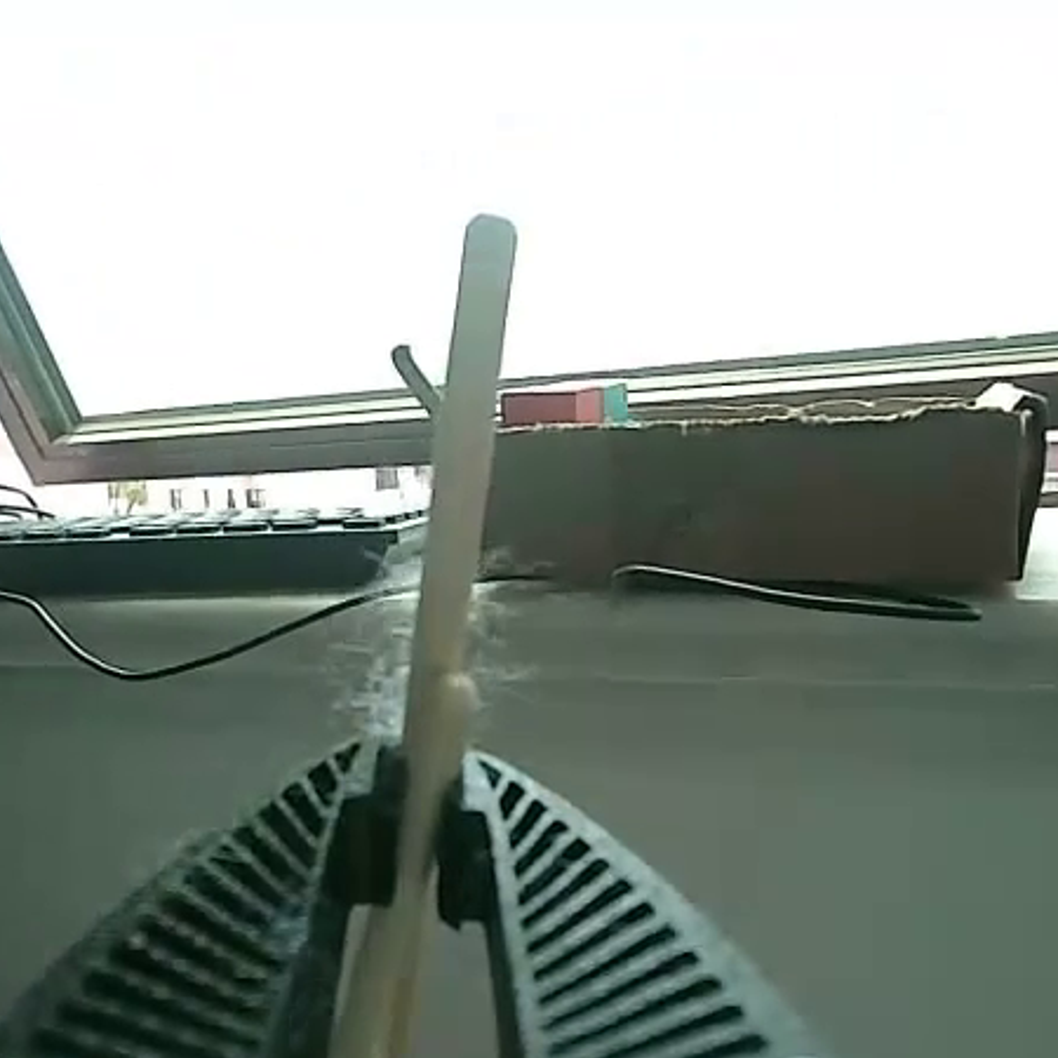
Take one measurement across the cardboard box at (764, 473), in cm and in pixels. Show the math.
Real size ≈ 5.4 cm
Endpoints: (759, 410), (774, 578)
Size in pixels = √((774 - 759)² + (578 - 410)²) = 169 px
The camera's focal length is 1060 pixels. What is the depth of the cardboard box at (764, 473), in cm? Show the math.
Depth = focal length × real size / size in pixels = 1060 × 5.4 / 169 = 33.9 cm
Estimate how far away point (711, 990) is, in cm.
8.7
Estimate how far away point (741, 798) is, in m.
0.373
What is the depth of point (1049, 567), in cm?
33.7
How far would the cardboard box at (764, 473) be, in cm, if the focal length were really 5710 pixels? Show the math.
Depth = focal length × real size / size in pixels = 5710 × 5.4 / 169 = 182.4 cm
